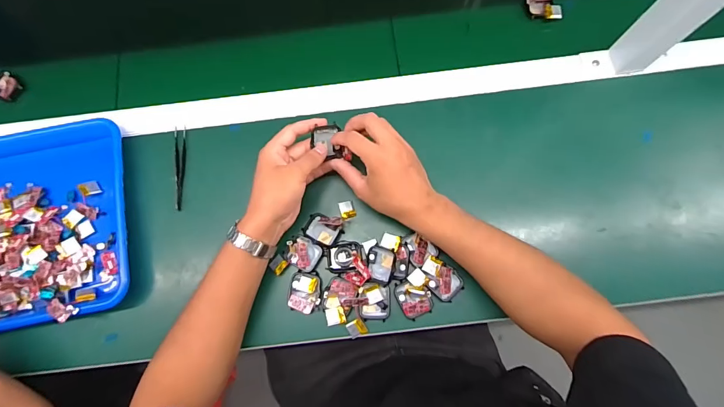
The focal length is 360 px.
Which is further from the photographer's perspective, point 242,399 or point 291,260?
point 242,399

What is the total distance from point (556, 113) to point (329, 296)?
37.7 centimetres

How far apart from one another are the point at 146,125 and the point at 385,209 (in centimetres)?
35.7

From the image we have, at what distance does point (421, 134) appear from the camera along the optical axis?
485 mm

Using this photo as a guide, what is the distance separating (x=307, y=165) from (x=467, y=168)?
0.708ft

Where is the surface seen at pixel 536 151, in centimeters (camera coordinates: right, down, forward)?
(23.0, -6.9, 47.5)

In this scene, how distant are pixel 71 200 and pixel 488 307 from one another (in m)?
0.55

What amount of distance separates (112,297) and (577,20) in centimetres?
70.1

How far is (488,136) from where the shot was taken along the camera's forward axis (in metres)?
0.48

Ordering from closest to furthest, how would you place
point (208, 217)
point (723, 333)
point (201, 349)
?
point (201, 349) → point (208, 217) → point (723, 333)

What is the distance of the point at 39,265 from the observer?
0.44 m

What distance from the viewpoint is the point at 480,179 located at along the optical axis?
1.574ft

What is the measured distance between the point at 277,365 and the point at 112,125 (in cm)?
44.4

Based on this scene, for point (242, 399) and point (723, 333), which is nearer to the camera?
point (242, 399)

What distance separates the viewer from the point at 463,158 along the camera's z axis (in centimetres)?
48.3

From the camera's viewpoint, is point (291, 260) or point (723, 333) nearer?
point (291, 260)

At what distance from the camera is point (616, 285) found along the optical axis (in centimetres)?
45.6

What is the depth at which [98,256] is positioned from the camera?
45.8cm

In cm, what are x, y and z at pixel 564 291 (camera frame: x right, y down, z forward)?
(20.1, 8.7, 35.8)

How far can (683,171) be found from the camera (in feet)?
1.49

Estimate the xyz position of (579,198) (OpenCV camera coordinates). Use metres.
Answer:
(0.275, -0.006, 0.456)

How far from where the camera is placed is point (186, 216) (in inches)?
19.11

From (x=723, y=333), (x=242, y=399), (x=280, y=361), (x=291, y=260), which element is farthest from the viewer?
(x=723, y=333)
